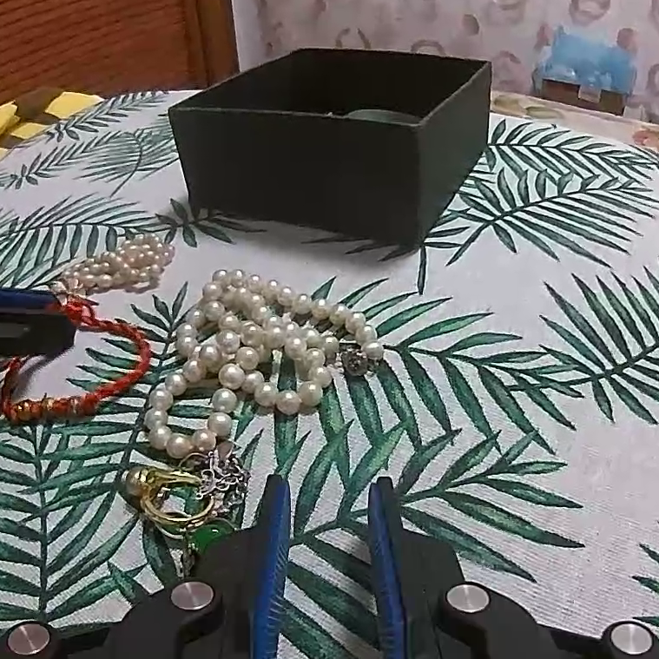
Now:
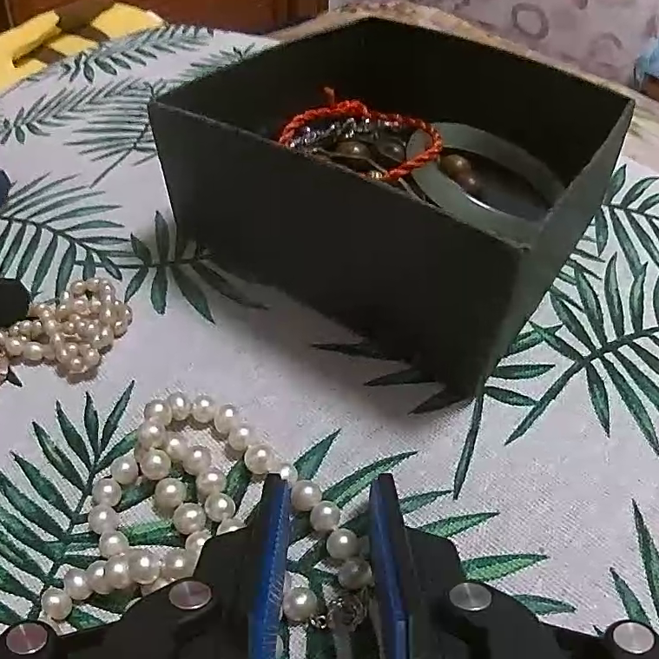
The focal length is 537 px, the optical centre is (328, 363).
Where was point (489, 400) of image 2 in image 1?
[429, 248]
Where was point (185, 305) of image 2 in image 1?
[210, 239]
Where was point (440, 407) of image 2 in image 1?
[398, 256]
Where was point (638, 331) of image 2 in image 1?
[527, 204]
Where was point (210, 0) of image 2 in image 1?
[138, 84]
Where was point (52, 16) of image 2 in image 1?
[10, 106]
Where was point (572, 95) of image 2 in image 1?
[447, 71]
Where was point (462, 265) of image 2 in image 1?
[388, 148]
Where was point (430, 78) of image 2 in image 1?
[348, 84]
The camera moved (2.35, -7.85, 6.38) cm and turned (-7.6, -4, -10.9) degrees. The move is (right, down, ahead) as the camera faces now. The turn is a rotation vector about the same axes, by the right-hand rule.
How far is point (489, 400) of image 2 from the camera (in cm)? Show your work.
Same point in image 1: (429, 248)
Lens distortion: small
Corrected for the turn = (429, 248) rotated by (7.6, 4, 10.9) degrees = (501, 195)
Parallax in y = 195 - 400 = -205 px
Pixels from centre = 195 - 363 = -168 px
Depth = (focal length × move down - pixels from centre × move ahead) / parallax = (537 × (-7.85) - (-168) × 6.38) / (-205) = (-4215.45 - (-1071.84)) / (-205) = -3143.61 / (-205) = 15.3 cm
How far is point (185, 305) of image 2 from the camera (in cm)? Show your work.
Same point in image 1: (210, 239)
Lens distortion: small
Corrected for the turn = (210, 239) rotated by (7.6, 4, 10.9) degrees = (278, 146)
Parallax in y = 146 - 305 = -159 px
Pixels from centre = 146 - 363 = -217 px
Depth = (focal length × move down - pixels from centre × move ahead) / parallax = (537 × (-7.85) - (-217) × 6.38) / (-159) = (-4215.45 - (-1384.46)) / (-159) = -2830.99 / (-159) = 17.8 cm
